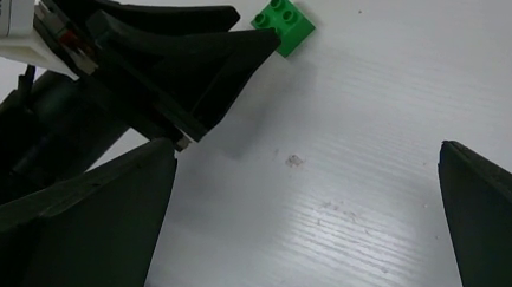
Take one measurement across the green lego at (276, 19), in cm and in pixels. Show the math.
Physical span ≈ 3.8 cm
Edges: (264, 7), (300, 42)
Span in the image = √((300 − 264)² + (42 − 7)²) = 50 px
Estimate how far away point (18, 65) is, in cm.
47.4
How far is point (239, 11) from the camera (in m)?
0.372
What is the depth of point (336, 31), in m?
0.328
